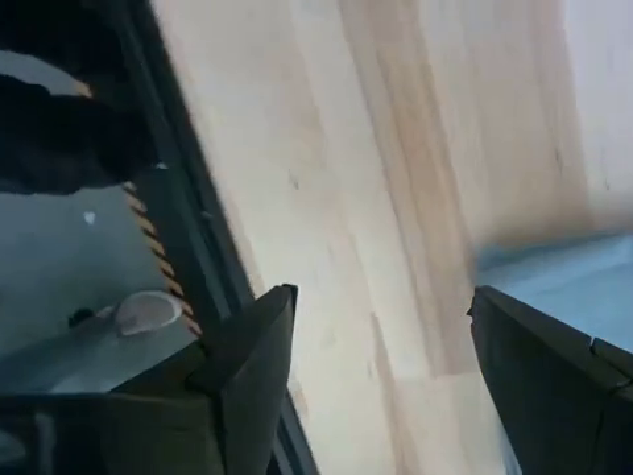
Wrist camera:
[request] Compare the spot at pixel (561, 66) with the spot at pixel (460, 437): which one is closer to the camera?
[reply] the spot at pixel (561, 66)
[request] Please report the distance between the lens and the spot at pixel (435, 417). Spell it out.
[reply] nineteen centimetres
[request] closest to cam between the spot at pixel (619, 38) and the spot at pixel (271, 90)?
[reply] the spot at pixel (619, 38)
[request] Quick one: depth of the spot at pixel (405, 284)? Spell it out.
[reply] eighteen centimetres
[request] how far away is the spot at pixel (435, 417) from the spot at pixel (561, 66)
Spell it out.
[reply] fifteen centimetres
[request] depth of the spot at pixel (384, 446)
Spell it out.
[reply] twenty-one centimetres
